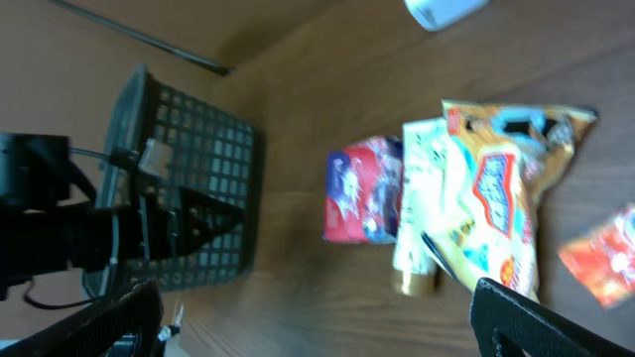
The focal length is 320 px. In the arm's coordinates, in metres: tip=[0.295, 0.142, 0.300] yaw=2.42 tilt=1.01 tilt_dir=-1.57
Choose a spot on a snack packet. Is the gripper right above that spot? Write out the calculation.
Snack packet: at (598, 256)
Where the gripper would land: (557, 273)
Offset right in the picture ≈ 0.035 m
Offset up in the picture ≈ 0.015 m
Picture right, in the arm's axes = (cos(yaw), sin(yaw)) = (cos(2.42), sin(2.42)) = (-0.751, 0.661)
Picture up, in the arm's axes = (-sin(yaw), cos(yaw)) = (-0.661, -0.751)
Move = offset right * picture right + offset up * picture up = 0.035 * (-0.751, 0.661) + 0.015 * (-0.661, -0.751) = (-0.036, 0.012) m
Goal = tip + move = (0.295, 0.142) + (-0.036, 0.012) = (0.259, 0.154) m
Distance to move = sqrt((-0.036)^2 + 0.012^2) = 0.038 m
Lined up (within 0.02 m)? 0.038 >= 0.02, so no
